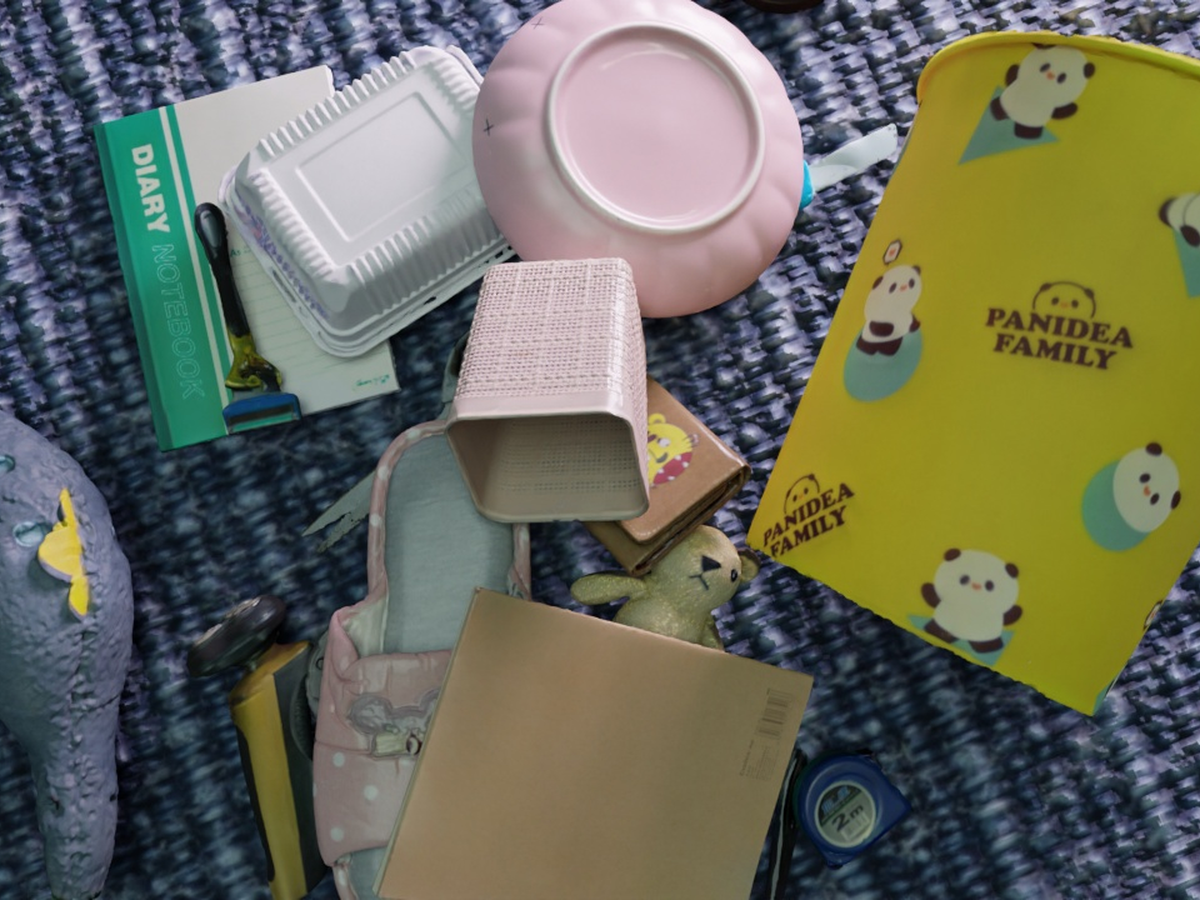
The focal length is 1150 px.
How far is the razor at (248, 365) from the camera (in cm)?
66.6
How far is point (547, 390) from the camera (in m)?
0.541
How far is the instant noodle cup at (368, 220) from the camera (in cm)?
65.4
